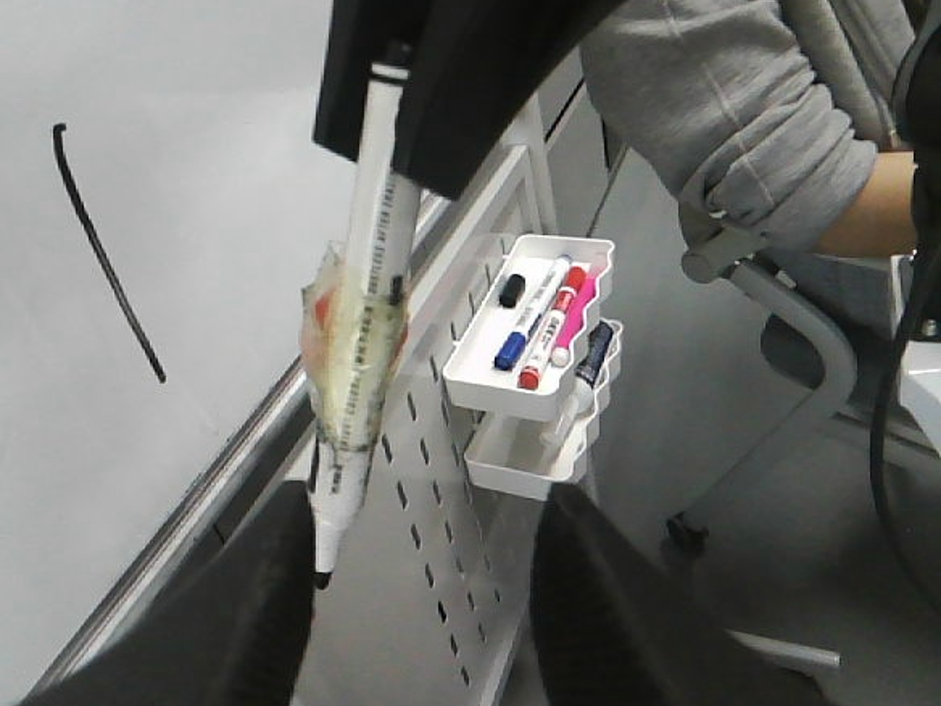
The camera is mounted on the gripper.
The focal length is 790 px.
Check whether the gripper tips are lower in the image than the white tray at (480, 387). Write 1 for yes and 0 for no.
1.
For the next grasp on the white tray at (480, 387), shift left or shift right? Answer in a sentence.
The lateral correction needed for the white tray at (480, 387) is to the right.
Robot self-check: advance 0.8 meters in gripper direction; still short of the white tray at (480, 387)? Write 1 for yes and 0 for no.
0
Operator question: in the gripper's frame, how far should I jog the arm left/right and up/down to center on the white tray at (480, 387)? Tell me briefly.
You'd move 0.044 meters right and 0.172 meters down.
